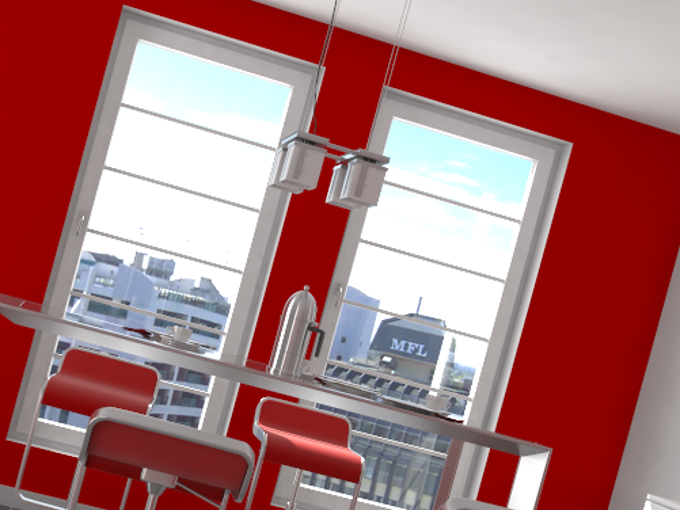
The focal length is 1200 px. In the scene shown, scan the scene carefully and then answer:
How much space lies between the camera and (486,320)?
6.15 metres

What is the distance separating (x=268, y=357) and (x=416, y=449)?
0.92 metres

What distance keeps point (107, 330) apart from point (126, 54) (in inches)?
104

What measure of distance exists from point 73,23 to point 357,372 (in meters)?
2.16

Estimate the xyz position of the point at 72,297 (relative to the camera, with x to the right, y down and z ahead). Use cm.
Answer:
(-128, 20, 566)

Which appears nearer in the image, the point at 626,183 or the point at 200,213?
the point at 200,213

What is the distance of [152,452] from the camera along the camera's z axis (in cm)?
277

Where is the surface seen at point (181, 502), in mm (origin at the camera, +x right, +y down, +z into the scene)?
(-755, 1181, 5649)

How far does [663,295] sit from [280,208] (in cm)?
199

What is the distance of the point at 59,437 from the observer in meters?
5.63

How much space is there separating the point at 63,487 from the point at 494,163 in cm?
266

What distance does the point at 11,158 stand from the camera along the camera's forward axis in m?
5.49

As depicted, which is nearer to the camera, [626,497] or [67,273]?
[67,273]

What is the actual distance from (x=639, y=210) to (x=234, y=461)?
3903 mm

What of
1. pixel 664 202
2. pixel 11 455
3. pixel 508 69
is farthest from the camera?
pixel 664 202

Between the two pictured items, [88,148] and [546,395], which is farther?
[546,395]

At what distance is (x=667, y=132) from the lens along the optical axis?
6.24 metres

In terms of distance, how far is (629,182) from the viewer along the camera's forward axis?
6.20 m

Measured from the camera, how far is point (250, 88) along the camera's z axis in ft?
19.3

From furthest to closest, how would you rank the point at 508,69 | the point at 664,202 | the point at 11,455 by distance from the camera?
1. the point at 664,202
2. the point at 508,69
3. the point at 11,455

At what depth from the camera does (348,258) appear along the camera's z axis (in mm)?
5965

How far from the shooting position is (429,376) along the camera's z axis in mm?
6074

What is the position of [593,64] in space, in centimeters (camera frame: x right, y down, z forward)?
(110, -82, 541)
